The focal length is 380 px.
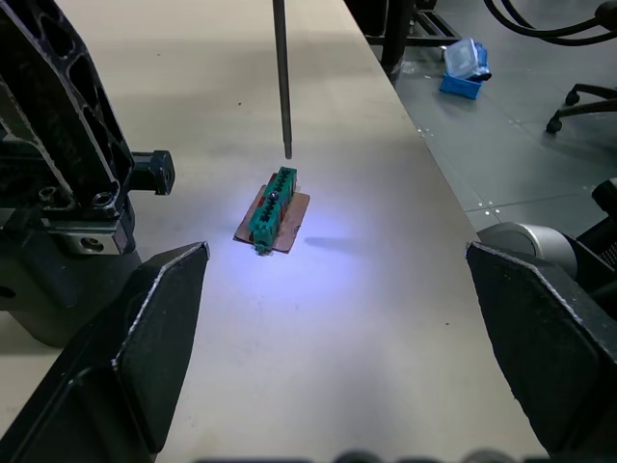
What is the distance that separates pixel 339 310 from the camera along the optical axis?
0.156 m

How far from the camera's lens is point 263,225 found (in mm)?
167

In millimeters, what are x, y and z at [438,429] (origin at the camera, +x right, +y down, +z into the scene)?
(44, 67, 126)

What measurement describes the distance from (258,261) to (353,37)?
278 mm

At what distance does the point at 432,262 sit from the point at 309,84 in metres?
0.180

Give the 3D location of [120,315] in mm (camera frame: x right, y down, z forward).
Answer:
(-32, 14, 64)

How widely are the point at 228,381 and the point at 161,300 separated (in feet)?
0.241

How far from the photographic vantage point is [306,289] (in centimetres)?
16.2

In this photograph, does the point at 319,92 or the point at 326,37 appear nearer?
the point at 319,92

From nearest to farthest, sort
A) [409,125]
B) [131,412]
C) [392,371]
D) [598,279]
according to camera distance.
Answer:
1. [131,412]
2. [392,371]
3. [409,125]
4. [598,279]

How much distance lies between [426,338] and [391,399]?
0.029m

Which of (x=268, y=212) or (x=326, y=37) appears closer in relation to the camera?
(x=268, y=212)

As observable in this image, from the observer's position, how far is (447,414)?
12.9 centimetres

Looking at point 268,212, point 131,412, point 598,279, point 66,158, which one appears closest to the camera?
point 131,412

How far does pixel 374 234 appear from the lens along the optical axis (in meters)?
0.186

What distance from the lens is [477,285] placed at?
94 millimetres

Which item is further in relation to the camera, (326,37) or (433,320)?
(326,37)

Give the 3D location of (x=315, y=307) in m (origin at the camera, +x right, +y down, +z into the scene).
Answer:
(0.003, 0.031, 0.156)

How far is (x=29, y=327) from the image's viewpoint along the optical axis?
0.430 ft

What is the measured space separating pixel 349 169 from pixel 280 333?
0.364ft

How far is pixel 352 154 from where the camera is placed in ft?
0.755

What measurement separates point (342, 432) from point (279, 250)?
0.081m

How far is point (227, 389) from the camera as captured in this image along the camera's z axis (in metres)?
0.131
